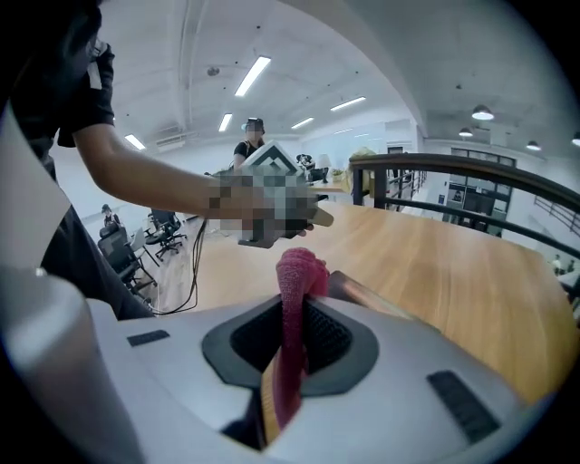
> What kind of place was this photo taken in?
It was taken in a bright, open indoor room that looks like an office, with a light wooden table and black chairs.
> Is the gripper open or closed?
Closed on a cloth
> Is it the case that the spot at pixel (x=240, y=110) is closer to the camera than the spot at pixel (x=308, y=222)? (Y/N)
N
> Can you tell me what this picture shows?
A wide-angle view from a gripper shows a pink cloth in front of a wooden table, with a person's arm reaching across holding a device and another person in the background of an office-like room.
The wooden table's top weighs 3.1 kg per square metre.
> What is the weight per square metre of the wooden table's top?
The wooden table's top weighs 3.1 kg per square metre.
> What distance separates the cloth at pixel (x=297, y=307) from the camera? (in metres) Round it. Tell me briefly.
It's 0.1 m away.
